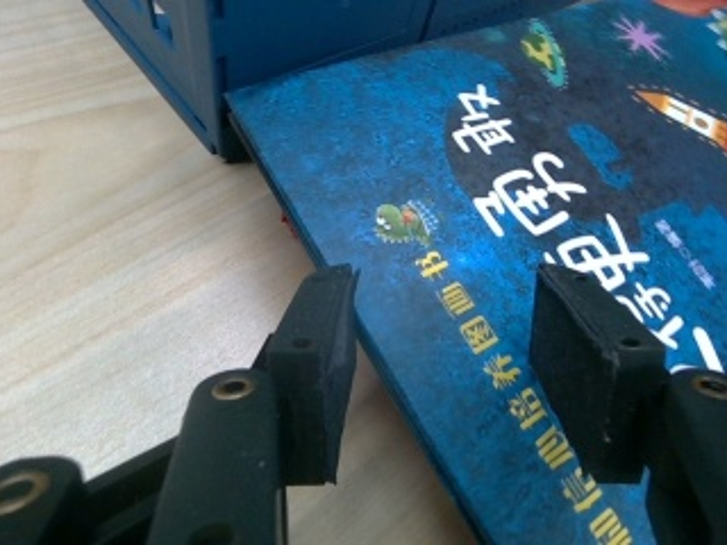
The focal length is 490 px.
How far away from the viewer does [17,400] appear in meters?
0.121

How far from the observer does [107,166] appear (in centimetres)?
15.5

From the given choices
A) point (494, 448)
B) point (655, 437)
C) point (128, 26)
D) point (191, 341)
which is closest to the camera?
point (655, 437)

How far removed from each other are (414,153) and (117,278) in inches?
3.47

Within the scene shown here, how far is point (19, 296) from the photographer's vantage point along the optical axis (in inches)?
5.21

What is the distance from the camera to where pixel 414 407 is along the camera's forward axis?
87mm

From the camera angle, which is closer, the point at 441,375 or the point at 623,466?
the point at 623,466

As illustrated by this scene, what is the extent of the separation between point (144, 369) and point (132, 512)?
72mm

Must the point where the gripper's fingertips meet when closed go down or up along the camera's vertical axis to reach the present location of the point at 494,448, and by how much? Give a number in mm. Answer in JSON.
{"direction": "down", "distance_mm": 24}

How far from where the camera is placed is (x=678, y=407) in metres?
0.059

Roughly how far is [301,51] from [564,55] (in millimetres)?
87

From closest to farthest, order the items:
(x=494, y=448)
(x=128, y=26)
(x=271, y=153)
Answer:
(x=494, y=448), (x=271, y=153), (x=128, y=26)

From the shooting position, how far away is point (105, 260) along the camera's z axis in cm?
14.1

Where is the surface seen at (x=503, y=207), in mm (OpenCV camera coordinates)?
(33, -15, 114)

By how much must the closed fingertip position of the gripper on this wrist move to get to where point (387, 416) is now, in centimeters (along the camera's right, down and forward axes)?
(-1.1, 3.3, 2.5)

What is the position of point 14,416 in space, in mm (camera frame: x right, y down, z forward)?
(-81, 34, 120)

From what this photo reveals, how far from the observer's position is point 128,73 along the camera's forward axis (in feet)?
0.568

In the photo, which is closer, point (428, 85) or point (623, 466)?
point (623, 466)

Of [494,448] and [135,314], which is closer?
[494,448]

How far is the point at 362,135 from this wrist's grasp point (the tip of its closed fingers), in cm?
4.5

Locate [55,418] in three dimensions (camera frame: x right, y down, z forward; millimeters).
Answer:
(-73, 35, 121)

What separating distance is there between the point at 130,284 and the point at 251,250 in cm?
3.4

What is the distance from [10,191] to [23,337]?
45 mm

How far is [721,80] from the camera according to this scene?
0.555 ft

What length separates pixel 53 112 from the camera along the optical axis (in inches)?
6.30

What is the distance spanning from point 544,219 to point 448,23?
0.364 ft

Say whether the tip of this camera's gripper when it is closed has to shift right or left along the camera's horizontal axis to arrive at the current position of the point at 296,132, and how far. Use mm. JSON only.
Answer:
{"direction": "left", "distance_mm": 34}
